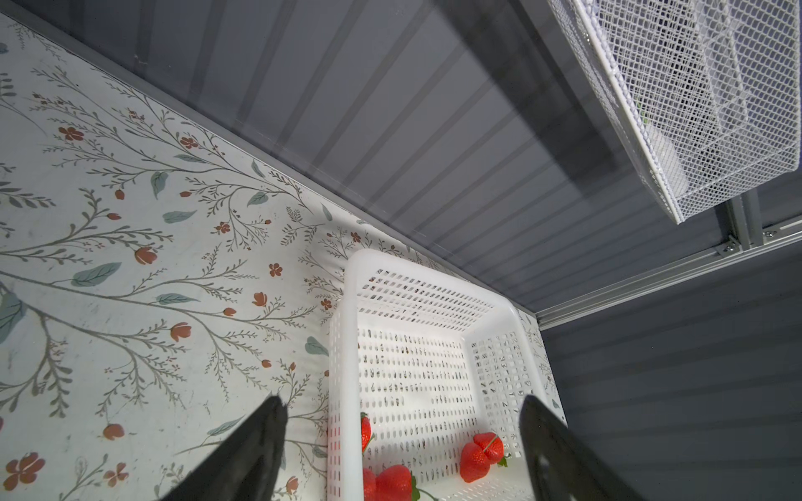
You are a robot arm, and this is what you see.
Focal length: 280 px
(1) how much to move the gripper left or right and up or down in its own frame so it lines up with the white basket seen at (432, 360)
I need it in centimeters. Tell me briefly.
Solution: It's 5.1 centimetres right and 25.8 centimetres down.
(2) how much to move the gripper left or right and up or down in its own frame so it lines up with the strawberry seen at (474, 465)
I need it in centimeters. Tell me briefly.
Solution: Shift 9.8 centimetres right and 31.7 centimetres down.
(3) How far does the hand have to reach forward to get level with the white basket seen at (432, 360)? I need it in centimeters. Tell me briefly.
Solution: The white basket seen at (432, 360) is 26.0 centimetres ahead.
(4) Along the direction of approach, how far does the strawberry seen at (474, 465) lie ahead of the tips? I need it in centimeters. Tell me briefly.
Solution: Close to 14.9 centimetres.
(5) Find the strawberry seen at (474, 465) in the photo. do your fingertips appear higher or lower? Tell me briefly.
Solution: In the photo, the fingertips appear higher than the strawberry seen at (474, 465).
